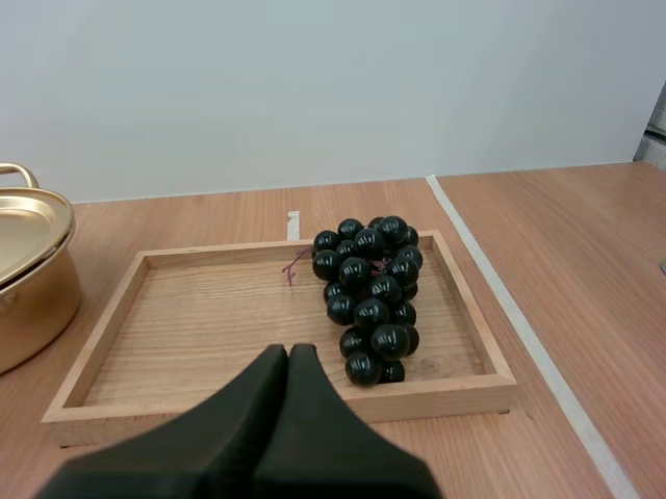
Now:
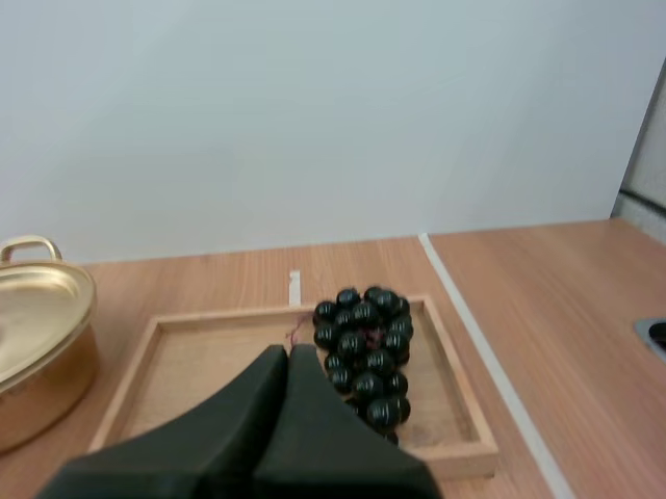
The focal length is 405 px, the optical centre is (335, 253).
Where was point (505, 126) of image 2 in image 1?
[525, 52]
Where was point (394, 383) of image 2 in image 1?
[401, 313]
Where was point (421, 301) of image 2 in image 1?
[430, 236]
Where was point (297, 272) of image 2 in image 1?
[296, 212]
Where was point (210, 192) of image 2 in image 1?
[202, 124]
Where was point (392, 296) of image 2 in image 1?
[400, 223]
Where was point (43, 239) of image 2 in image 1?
[17, 166]
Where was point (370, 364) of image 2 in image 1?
[375, 290]
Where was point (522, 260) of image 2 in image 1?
[538, 201]
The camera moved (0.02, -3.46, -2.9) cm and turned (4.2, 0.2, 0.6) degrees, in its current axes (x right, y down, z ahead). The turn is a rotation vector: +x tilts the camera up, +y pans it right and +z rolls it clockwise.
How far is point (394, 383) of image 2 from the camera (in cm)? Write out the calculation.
In image 1: (401, 313)
Lens distortion: small
Without the rotation = (401, 313) rotated by (-4.2, -0.2, -0.6) degrees = (401, 343)
Disparity in y = 343 - 383 = -40 px
Pixels from centre = 343 - 253 = 90 px
Depth = (focal length · move down - pixels from centre · move ahead) / disparity = (405 · (-3.46) - 90 · (-2.9)) / (-40) = (-1401.3 - (-261)) / (-40) = -1140.3 / (-40) = 28.5 cm
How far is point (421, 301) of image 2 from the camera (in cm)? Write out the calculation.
In image 1: (430, 236)
Lens distortion: small
Without the rotation = (430, 236) rotated by (-4.2, -0.2, -0.6) degrees = (428, 265)
Disparity in y = 265 - 301 = -36 px
Pixels from centre = 265 - 253 = 12 px
Depth = (focal length · move down - pixels from centre · move ahead) / disparity = (405 · (-3.46) - 12 · (-2.9)) / (-36) = (-1401.3 - (-34.8)) / (-36) = -1366.5 / (-36) = 38.0 cm
